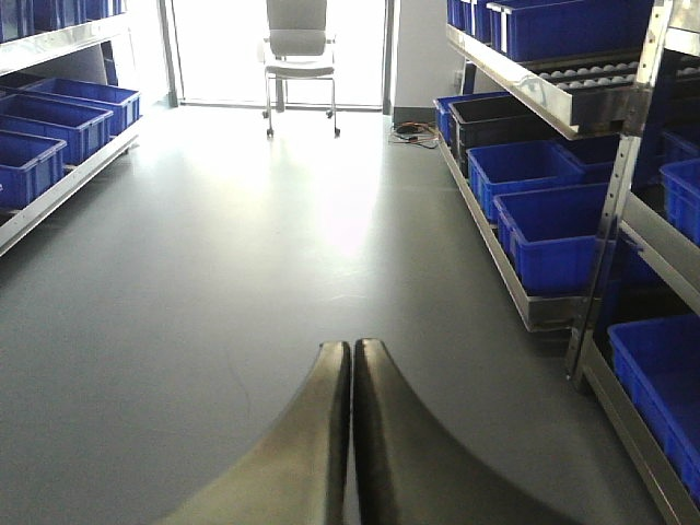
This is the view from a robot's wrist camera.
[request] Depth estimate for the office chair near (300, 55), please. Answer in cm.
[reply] 395.1
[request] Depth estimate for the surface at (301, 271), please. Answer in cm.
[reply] 204.3
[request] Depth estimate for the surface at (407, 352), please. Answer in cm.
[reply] 161.8
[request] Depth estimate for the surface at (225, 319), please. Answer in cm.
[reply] 176.7
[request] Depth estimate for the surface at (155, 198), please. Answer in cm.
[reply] 269.6
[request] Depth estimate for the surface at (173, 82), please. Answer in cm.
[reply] 430.3
